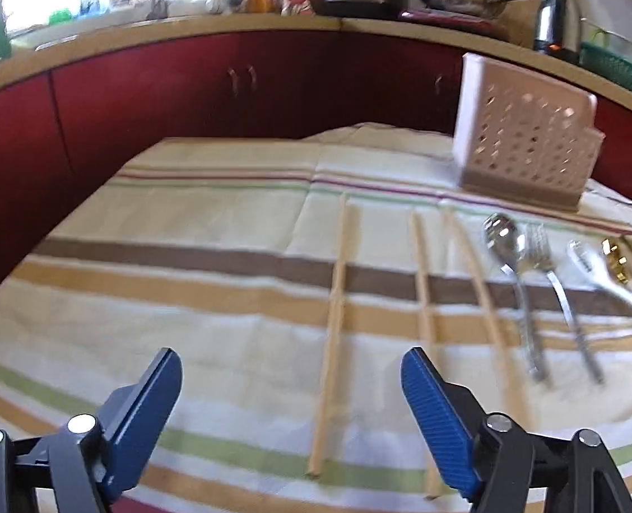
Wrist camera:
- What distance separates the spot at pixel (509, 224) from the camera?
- I'd estimate 0.262 metres.
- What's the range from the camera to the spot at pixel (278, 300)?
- Depth: 0.210 metres.
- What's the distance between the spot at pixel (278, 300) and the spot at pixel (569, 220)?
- They're about 0.342 metres apart.
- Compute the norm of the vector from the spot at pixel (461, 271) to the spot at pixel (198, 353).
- My estimate is 0.189 metres.
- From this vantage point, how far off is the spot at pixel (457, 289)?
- Looks like 0.224 metres.
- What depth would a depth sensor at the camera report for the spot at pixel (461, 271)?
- Approximately 0.240 metres.
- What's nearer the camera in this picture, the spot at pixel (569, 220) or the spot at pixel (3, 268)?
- Going with the spot at pixel (569, 220).
